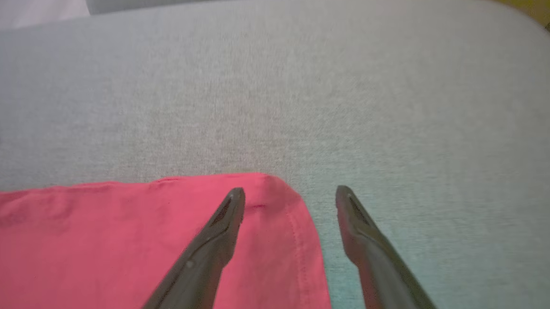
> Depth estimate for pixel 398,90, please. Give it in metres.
0.200 metres
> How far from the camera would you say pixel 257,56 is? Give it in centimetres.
22.5 centimetres
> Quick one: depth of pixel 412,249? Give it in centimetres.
14.0 centimetres
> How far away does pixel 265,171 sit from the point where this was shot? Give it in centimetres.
16.8 centimetres
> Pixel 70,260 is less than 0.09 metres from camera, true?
no
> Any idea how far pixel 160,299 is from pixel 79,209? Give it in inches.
5.7 inches
